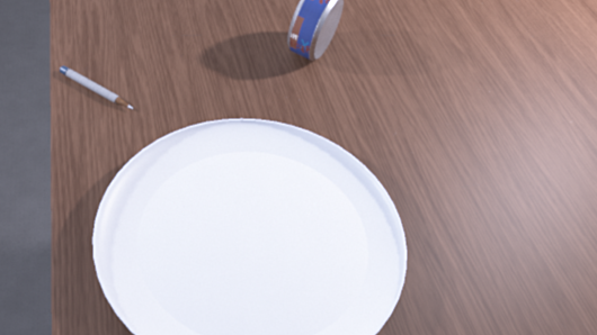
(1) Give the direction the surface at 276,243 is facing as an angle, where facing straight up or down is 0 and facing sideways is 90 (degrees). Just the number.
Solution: 0
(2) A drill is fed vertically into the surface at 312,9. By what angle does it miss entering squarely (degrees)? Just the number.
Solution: 39
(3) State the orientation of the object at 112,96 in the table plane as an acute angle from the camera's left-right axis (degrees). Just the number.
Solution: 30
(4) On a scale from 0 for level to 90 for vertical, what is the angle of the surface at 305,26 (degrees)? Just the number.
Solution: 66
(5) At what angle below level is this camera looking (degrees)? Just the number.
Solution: 48
